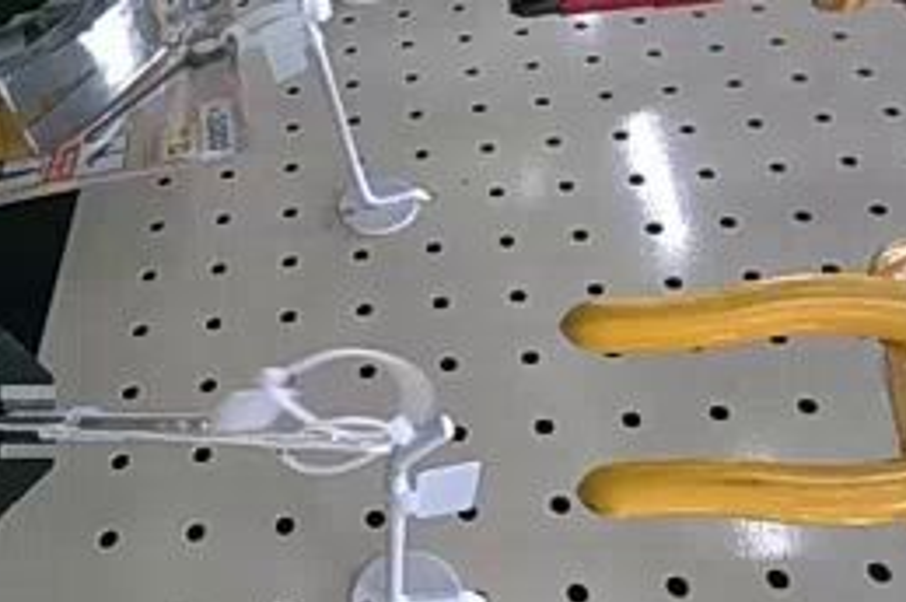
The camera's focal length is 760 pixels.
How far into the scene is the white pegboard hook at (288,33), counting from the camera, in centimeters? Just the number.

25.4

